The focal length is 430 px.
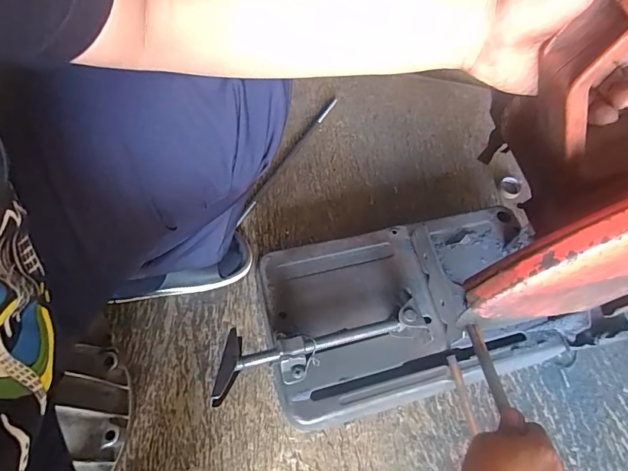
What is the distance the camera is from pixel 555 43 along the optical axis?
22.9 centimetres

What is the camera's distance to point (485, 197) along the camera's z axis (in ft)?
2.599

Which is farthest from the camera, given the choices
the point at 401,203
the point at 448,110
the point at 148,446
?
the point at 448,110

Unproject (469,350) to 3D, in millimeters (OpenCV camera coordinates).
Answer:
(224, 166, 605)

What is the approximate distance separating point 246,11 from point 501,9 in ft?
0.490

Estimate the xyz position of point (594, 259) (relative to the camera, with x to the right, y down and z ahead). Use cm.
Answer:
(16.2, 1.4, 23.7)

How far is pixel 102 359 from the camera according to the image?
600 millimetres

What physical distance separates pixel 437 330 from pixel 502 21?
0.471 meters

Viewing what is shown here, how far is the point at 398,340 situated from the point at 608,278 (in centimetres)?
37.2

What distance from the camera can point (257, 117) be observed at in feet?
1.232

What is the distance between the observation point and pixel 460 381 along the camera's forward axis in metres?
0.583

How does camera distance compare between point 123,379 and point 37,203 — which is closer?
point 37,203

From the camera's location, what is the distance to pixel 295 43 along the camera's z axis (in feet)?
0.905

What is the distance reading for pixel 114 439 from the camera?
569 millimetres

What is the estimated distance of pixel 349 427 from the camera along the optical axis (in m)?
0.617

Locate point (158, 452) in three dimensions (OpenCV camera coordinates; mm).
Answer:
(-211, 296, 597)

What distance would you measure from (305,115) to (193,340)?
0.474 metres

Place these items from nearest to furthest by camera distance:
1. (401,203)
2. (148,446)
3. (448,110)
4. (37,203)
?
(37,203) → (148,446) → (401,203) → (448,110)

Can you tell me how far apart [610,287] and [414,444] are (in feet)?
1.385

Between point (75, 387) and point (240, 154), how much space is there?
37.6 centimetres

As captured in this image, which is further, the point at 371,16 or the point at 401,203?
the point at 401,203

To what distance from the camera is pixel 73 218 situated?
375mm

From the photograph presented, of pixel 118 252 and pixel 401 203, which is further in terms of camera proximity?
pixel 401 203
